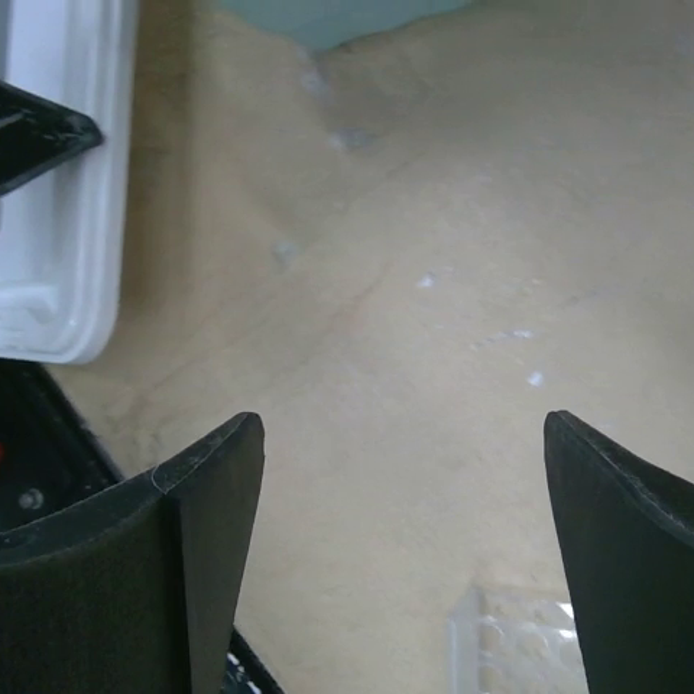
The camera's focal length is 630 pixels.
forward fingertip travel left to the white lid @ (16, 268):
6.5 inches.
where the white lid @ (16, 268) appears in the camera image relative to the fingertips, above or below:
Above.
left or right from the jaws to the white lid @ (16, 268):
Left.
